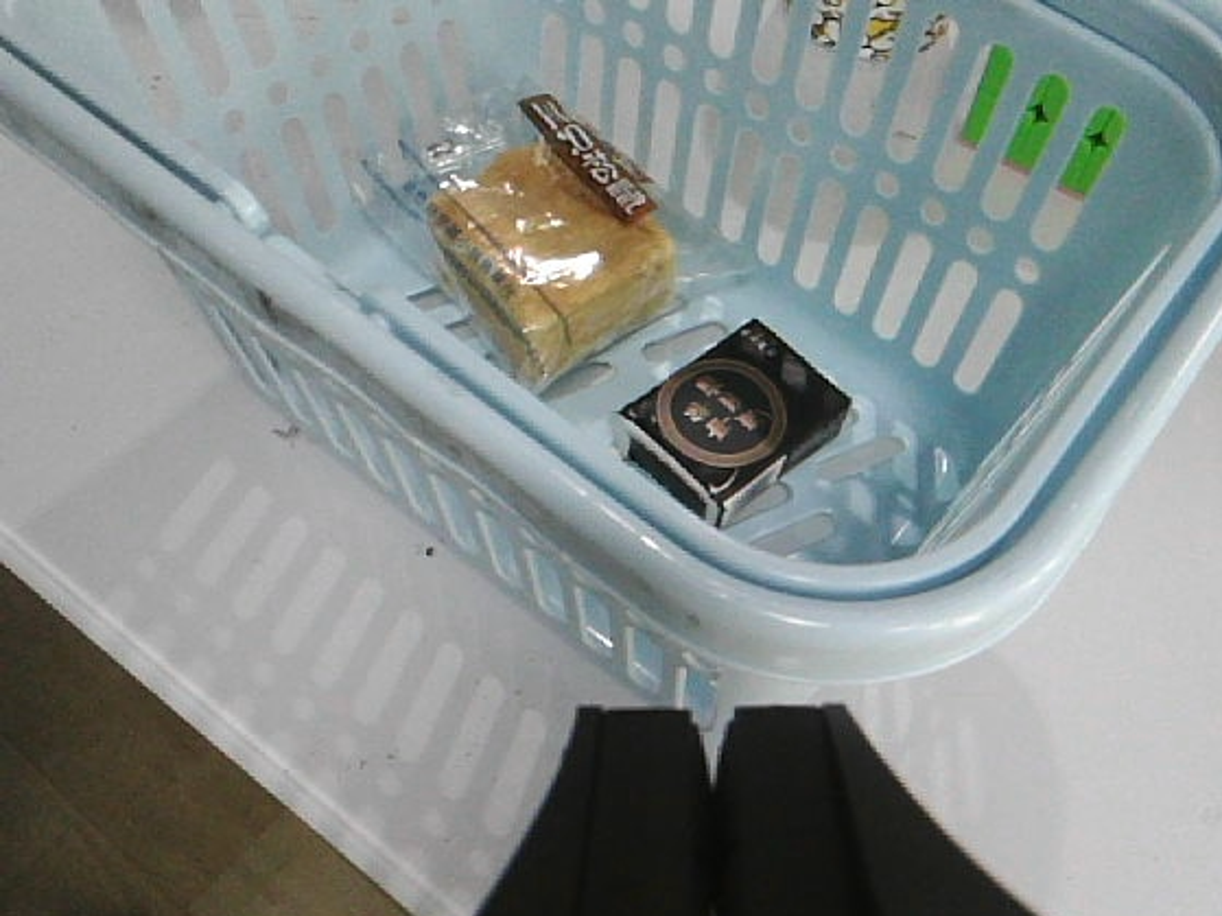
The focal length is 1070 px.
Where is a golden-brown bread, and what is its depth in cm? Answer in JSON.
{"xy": [556, 274], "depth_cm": 39.7}
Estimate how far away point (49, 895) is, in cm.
105.7
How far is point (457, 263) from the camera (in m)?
0.41
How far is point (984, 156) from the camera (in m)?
0.35
